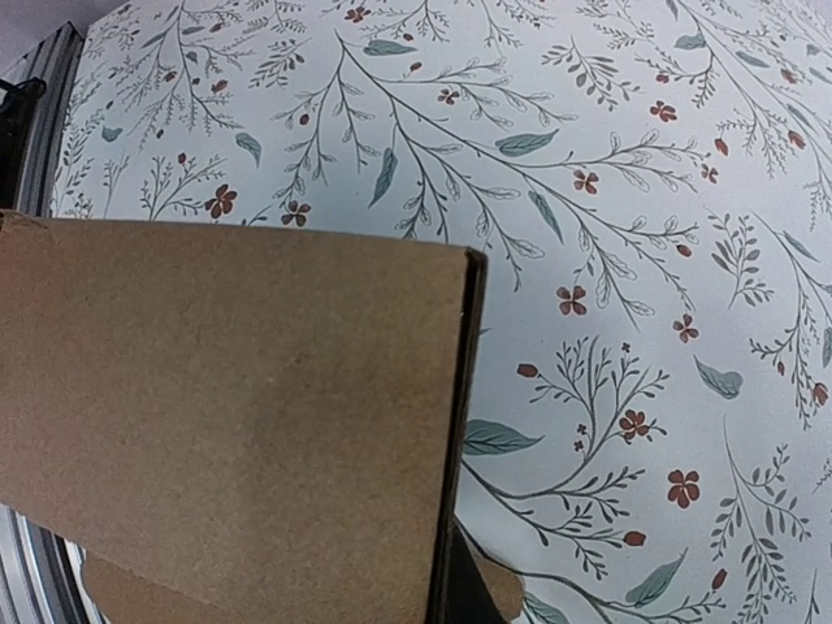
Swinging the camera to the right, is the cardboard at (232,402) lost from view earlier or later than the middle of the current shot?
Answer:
Earlier.
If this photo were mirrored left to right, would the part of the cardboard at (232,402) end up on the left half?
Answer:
No.
